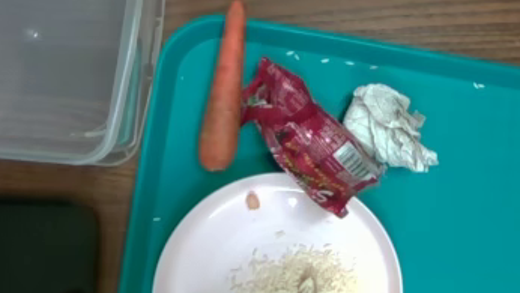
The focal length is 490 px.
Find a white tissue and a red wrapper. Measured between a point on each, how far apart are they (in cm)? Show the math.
White tissue: at (382, 125), depth ≈ 36.4 cm
Red wrapper: at (319, 154), depth ≈ 37.2 cm
Gap in the image plane ≈ 5.2 cm
Depth gap = 37.2 − 36.4 = 0.8 cm
Total distance = √(gap in the image plane² + depth gap²) = √(5.2² + 0.8²) = 5.3 cm
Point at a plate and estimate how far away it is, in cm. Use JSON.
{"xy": [229, 232], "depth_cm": 37.5}
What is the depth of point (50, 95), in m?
0.365
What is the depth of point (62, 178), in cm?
36.5
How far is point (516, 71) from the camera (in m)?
0.408
